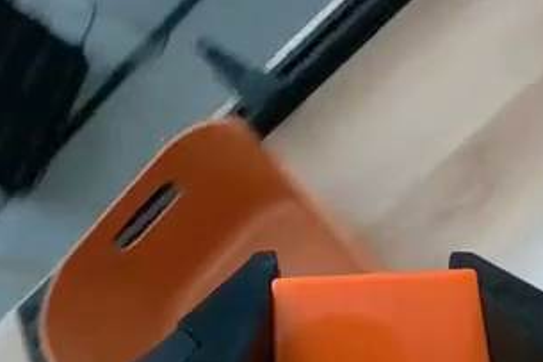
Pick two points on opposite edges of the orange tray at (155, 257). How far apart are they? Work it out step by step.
Physical size ~ 13.9 cm
Edge pixels: (45, 298), (297, 190)
Size in the image = sqrt((297 - 45)**2 + (298 - 190)**2) = 274 px
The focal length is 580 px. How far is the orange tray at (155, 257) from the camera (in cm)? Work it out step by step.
Depth = focal length * physical size / size in the image = 580 * 13.9 / 274 = 29.4 cm
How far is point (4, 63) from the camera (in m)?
1.72
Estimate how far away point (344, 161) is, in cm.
33.0
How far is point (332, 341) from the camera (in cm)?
8.4
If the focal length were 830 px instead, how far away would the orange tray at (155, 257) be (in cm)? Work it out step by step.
Depth = focal length * physical size / size in the image = 830 * 13.9 / 274 = 42.1 cm
